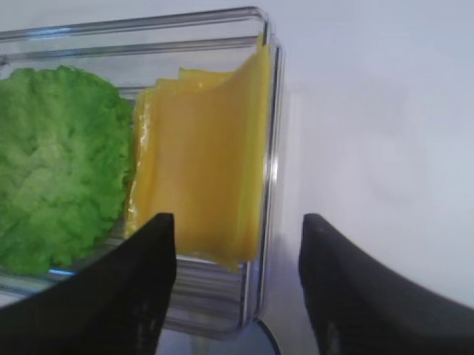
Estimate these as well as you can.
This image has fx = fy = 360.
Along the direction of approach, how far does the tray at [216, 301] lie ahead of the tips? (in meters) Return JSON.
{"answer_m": 0.049}
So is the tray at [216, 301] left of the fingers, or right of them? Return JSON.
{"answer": "left"}
